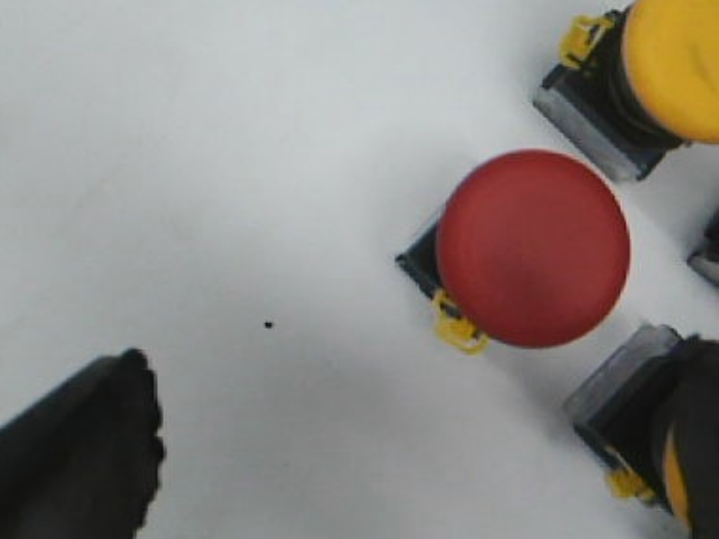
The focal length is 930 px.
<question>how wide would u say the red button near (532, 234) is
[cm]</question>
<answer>3.8 cm</answer>
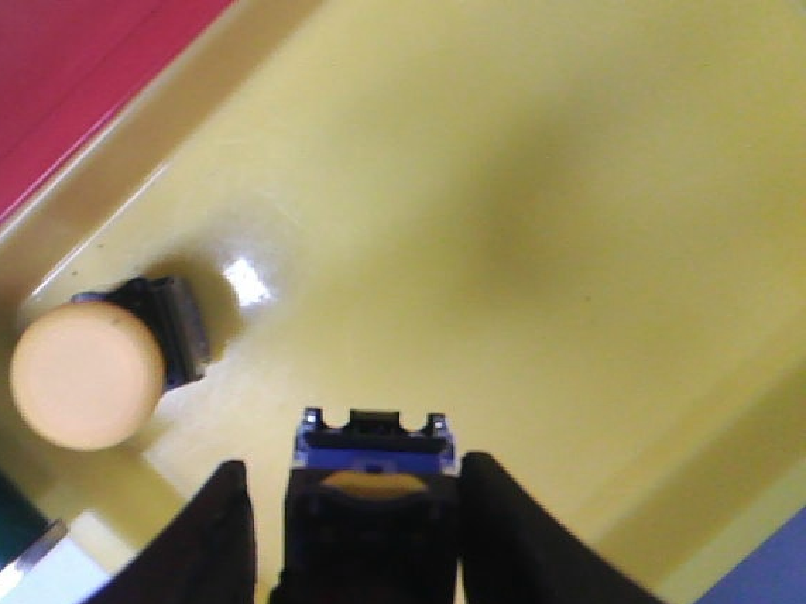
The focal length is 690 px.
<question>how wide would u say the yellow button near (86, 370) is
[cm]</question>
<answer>3.9 cm</answer>
